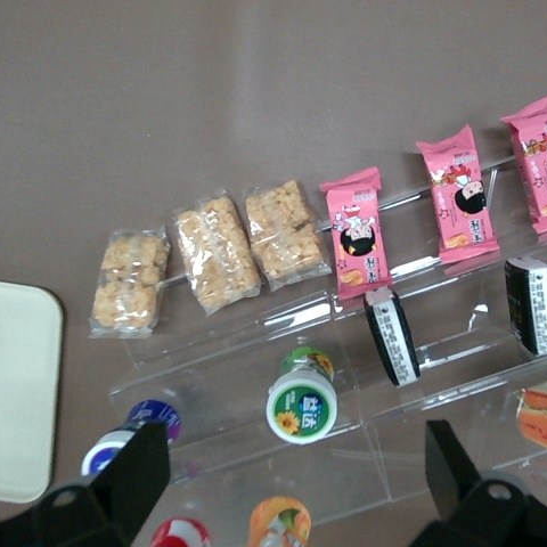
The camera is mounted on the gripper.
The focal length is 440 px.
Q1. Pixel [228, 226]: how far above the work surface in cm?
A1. Pixel [228, 226] is 3.4 centimeters above the work surface.

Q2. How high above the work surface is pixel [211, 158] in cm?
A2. Pixel [211, 158] is 0.0 centimeters above the work surface.

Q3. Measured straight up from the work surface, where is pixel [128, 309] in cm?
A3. Relative to the work surface, the height of pixel [128, 309] is 5.4 centimeters.

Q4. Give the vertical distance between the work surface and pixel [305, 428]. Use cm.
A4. Measured up from the work surface, pixel [305, 428] is at 16.1 centimeters.

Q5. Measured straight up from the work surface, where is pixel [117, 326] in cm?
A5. Measured up from the work surface, pixel [117, 326] is at 5.5 centimeters.

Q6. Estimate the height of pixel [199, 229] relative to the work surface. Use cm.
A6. Pixel [199, 229] is 2.5 centimeters above the work surface.

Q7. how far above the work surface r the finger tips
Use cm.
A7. The fingertips are 34.4 centimeters off the work surface.

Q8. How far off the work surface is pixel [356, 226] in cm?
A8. Relative to the work surface, the height of pixel [356, 226] is 6.6 centimeters.

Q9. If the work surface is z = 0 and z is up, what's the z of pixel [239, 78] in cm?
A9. Relative to the work surface, the height of pixel [239, 78] is 0.0 centimeters.

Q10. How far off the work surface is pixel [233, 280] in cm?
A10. Measured up from the work surface, pixel [233, 280] is at 4.8 centimeters.

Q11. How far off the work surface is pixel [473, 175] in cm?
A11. Relative to the work surface, the height of pixel [473, 175] is 6.7 centimeters.

